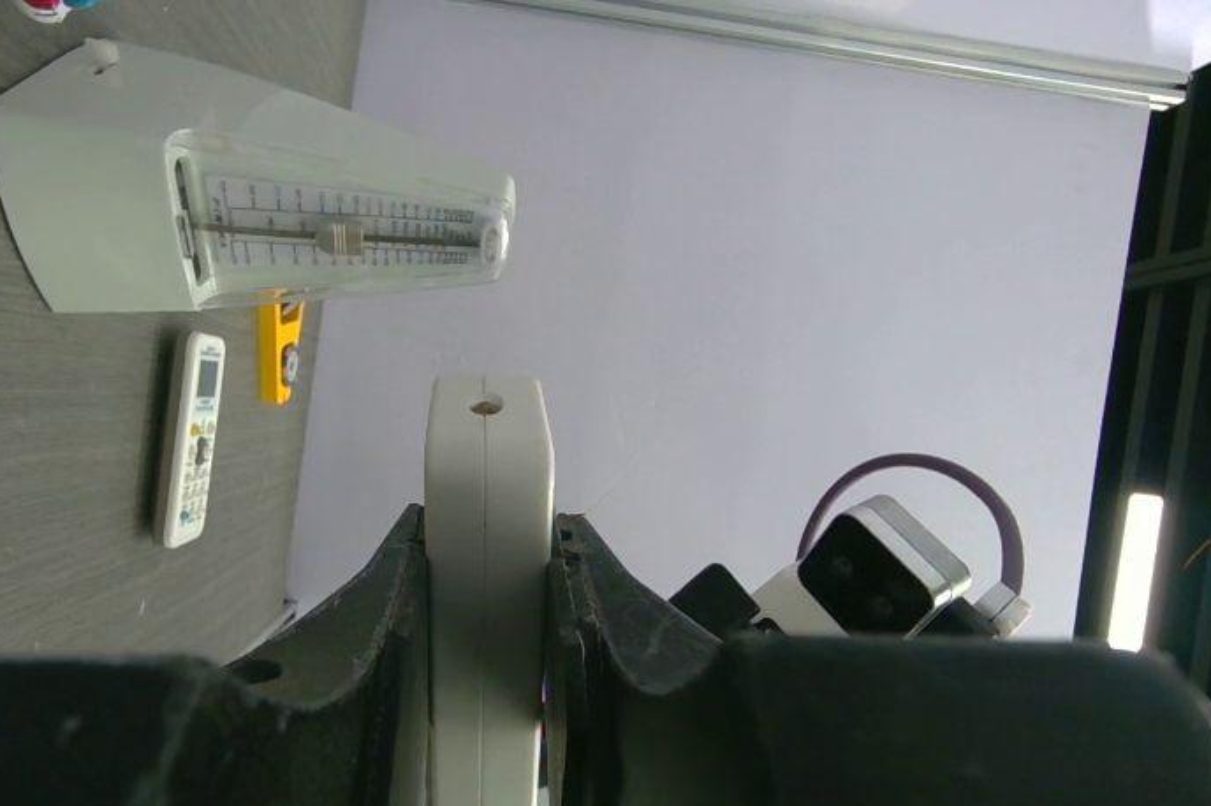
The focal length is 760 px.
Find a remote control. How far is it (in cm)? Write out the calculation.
Position in the image: (199, 356)
Opposite edges: (176, 545), (204, 334)
Span in the image = sqrt((204 - 176)**2 + (545 - 334)**2) = 213 px
Actual span ~ 12.9 cm
Distance from the camera = focal length * actual span / span in the image = 760 * 12.9 / 213 = 46.0 cm
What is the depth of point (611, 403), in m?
0.87
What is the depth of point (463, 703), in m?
0.13
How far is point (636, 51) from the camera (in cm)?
86.1
